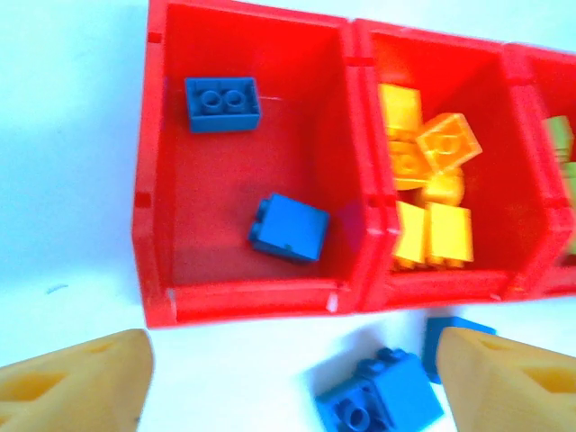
Toward the blue lego at 222,103: must the red tray at 315,150 shift left or right in the frame?
Answer: Left.
Looking at the photo, should the gripper move up or down to increase its distance from the blue lego at 222,103?
Answer: Down.
